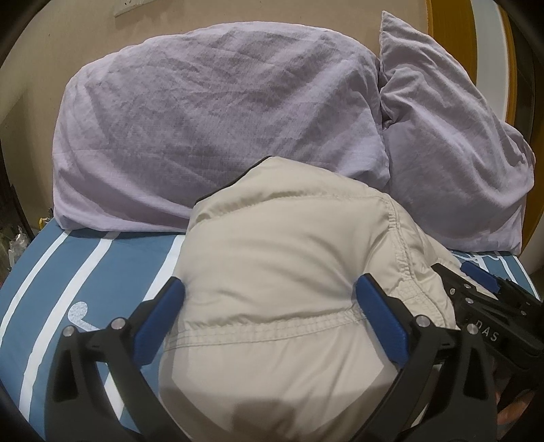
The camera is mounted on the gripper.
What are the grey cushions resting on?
The grey cushions are resting on a blue and white striped surface.
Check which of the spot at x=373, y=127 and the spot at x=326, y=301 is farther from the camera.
The spot at x=373, y=127.
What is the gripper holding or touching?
The gripper's black fingers are touching a puffy, shiny beige item with stitched seams.
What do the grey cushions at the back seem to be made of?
They seem to be covered in a soft woven fabric.
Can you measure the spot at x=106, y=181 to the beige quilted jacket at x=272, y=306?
Approximately 28 centimeters.
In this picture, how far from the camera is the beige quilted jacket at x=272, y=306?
Approximately 9 centimeters.
